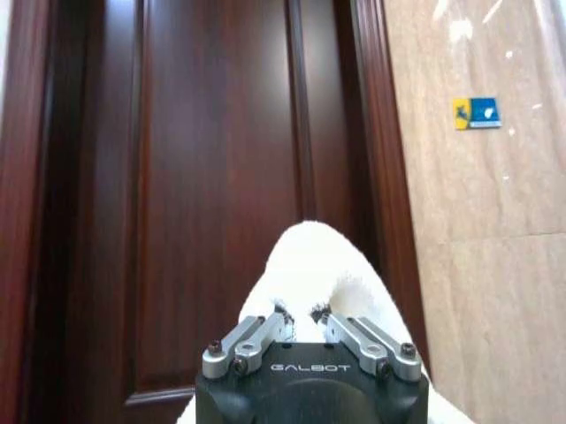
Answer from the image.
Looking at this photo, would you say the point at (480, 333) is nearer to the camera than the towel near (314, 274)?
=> No
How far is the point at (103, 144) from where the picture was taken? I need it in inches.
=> Approximately 29.1 in
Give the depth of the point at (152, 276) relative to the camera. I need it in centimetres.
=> Approximately 69.5 cm
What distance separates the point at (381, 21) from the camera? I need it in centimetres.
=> Approximately 73.1 cm
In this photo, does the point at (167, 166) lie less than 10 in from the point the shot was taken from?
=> No
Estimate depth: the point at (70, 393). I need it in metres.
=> Approximately 0.610 m
